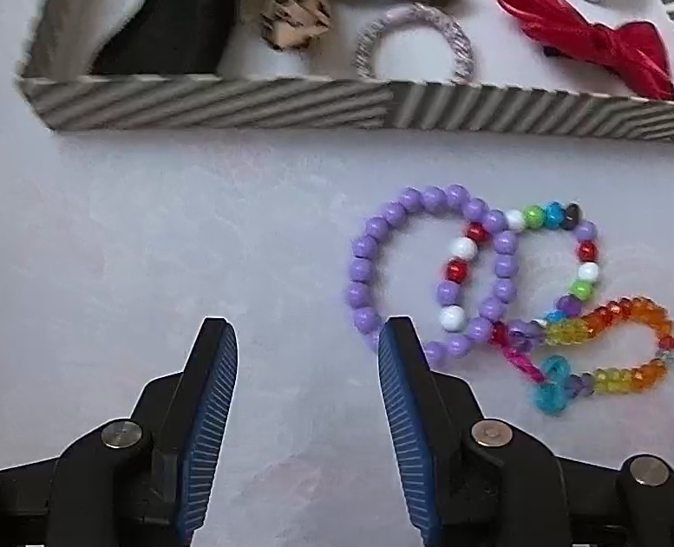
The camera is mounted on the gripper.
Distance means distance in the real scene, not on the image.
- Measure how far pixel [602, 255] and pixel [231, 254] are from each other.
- 15.4 cm.
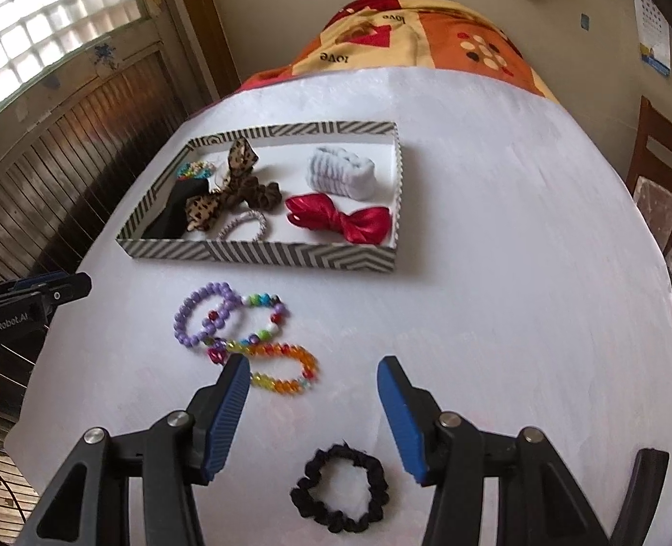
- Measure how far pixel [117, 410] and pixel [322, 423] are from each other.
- 19.9 cm.
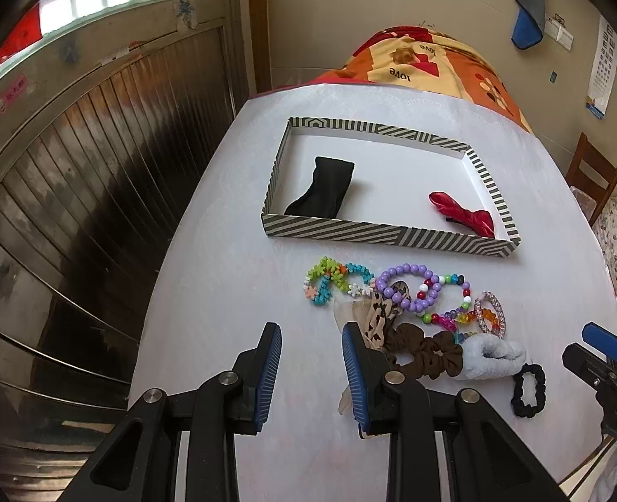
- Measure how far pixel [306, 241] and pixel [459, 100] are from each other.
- 48.8 cm.
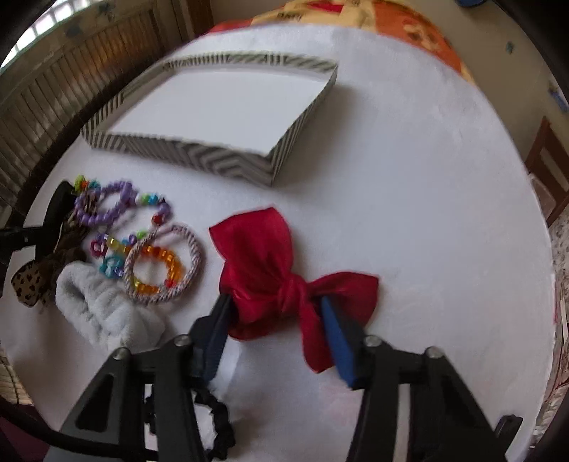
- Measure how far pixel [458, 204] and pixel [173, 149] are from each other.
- 27.3 cm.
